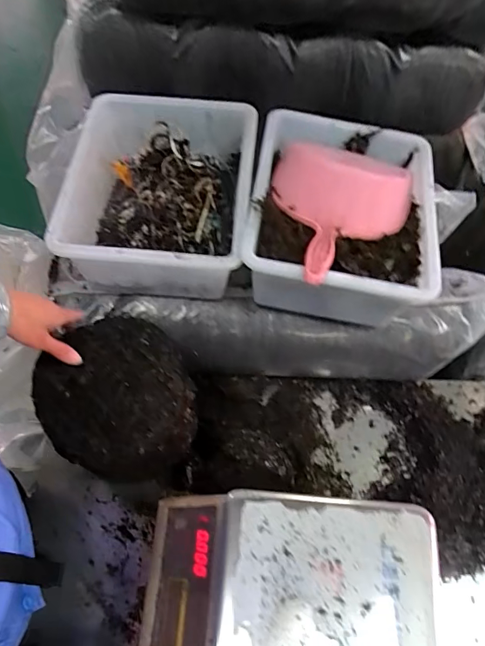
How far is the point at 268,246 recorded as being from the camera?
2.058 ft

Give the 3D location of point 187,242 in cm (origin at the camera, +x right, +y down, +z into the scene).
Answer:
(-9.0, -11.1, 69.9)

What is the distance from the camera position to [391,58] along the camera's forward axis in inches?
38.00

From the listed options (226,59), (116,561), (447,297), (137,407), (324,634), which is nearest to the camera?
(324,634)

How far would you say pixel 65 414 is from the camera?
53.3 centimetres

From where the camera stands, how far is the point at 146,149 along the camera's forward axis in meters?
0.790

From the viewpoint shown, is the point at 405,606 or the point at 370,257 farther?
the point at 370,257

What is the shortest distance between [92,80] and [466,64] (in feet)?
2.449

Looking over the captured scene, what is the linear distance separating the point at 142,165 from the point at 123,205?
0.235ft

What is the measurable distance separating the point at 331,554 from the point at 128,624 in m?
0.401

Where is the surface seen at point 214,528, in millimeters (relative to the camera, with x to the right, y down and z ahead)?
(-34, 243, 436)

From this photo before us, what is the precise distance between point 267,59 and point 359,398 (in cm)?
69.1

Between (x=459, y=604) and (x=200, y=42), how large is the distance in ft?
3.701

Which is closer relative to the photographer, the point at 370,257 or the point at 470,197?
the point at 370,257

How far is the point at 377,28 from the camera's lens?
910 mm

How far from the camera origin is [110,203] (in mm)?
800

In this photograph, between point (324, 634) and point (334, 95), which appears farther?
point (334, 95)

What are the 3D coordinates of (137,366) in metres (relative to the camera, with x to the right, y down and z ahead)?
(-0.148, 0.069, 0.574)

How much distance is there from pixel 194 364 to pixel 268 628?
47.0cm

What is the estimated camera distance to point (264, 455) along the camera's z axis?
2.265ft

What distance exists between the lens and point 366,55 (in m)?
0.960

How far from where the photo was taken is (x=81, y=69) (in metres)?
0.977

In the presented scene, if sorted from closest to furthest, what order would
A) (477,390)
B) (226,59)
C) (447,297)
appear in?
(447,297) < (477,390) < (226,59)
